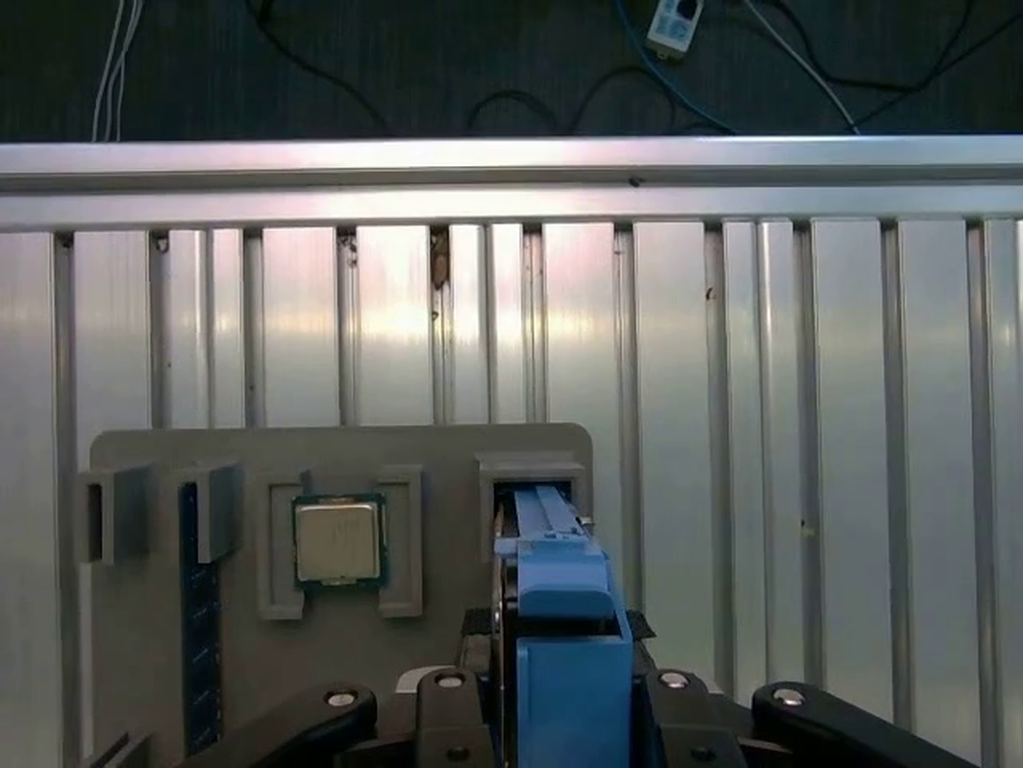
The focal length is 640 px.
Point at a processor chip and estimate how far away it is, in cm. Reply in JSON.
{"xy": [339, 552], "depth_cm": 24.7}
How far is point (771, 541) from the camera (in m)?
0.28
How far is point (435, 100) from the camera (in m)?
1.11
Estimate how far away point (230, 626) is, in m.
0.26
